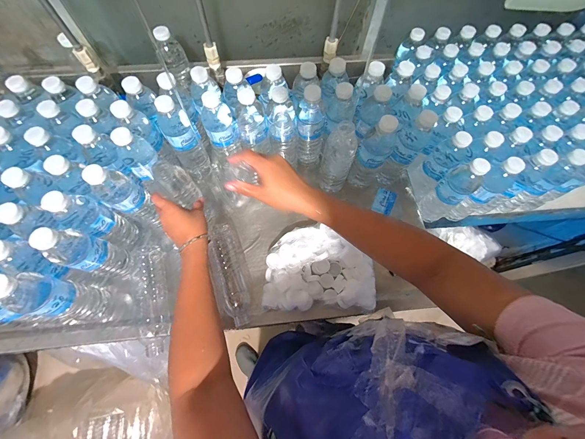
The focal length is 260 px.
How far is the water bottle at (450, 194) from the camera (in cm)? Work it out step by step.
Endpoints: (419, 216), (488, 161)
True span: about 19.0 cm
Apparent span = sqrt((488 - 419)^2 + (216 - 161)^2) = 88 px
Depth = focal length * true span / apparent span = 260 * 19.0 / 88 = 56.1 cm
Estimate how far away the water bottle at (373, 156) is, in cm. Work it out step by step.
Endpoints: (395, 116), (352, 186)
True span: about 17.2 cm
Apparent span = sqrt((395 - 352)^2 + (186 - 116)^2) = 82 px
Depth = focal length * true span / apparent span = 260 * 17.2 / 82 = 54.5 cm
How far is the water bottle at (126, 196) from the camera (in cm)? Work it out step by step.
Endpoints: (81, 172), (156, 210)
True span: about 15.7 cm
Apparent span = sqrt((156 - 81)^2 + (210 - 172)^2) = 84 px
Depth = focal length * true span / apparent span = 260 * 15.7 / 84 = 48.6 cm
